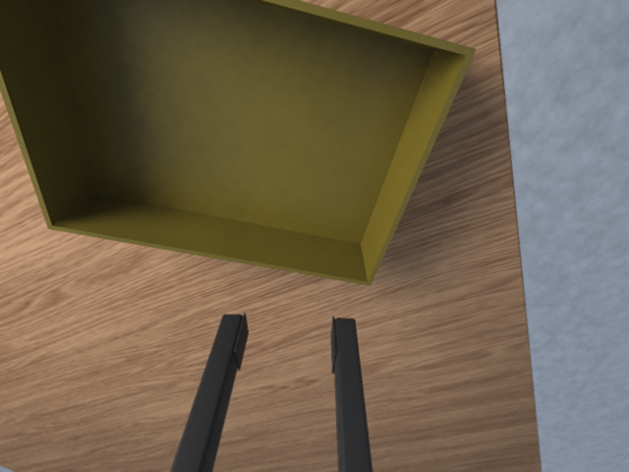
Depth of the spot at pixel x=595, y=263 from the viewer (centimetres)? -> 134.3
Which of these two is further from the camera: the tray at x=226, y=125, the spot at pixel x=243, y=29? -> tray at x=226, y=125
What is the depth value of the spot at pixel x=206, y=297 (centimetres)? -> 27.3
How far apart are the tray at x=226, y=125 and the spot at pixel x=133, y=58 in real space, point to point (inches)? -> 2.3
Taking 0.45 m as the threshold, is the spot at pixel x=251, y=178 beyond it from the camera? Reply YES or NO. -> NO
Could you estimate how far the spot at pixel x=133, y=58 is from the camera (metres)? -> 0.164
